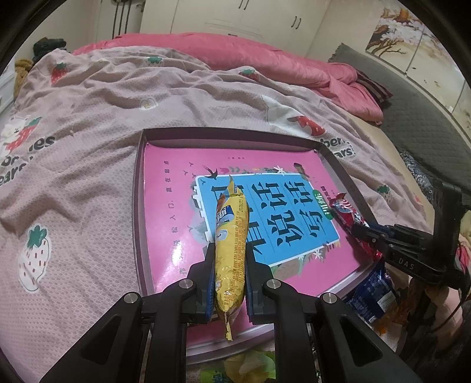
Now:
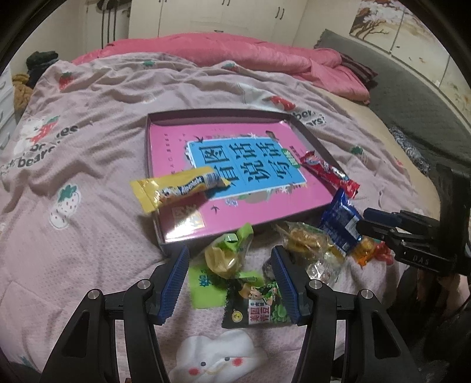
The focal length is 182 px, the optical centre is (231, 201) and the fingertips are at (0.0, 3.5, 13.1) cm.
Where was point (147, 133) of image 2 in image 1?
[139, 160]
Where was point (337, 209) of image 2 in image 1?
[374, 282]
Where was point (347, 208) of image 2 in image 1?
[384, 282]
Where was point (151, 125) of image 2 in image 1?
[146, 147]
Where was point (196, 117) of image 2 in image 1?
[208, 139]
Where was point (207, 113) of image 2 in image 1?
[223, 134]
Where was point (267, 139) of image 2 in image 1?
[296, 176]
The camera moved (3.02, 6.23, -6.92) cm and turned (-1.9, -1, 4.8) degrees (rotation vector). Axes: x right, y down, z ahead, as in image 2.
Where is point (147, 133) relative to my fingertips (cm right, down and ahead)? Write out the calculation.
Match in image 1: (139, 160)
Lens distortion: too large to triangulate
Depth by eye ≈ 22.7 cm
Right of the camera ≈ -12.1 cm
Down from the camera ≈ -9.7 cm
Offset = (right, down, depth) - fingertips = (-12.1, -9.7, 22.7) - (0.0, 3.5, 13.1) = (-12.1, -13.2, 9.6) cm
Between the fingers? no
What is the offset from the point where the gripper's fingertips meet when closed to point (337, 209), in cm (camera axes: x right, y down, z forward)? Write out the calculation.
Match in image 1: (374, 282)
Lens distortion: too large to triangulate
Depth by eye ≈ 20.6 cm
Right of the camera ≈ 13.5 cm
Down from the camera ≈ 0.9 cm
Offset = (right, down, depth) - fingertips = (13.5, 0.9, 20.6) - (0.0, 3.5, 13.1) = (13.5, -2.6, 7.5) cm
Between the fingers? no
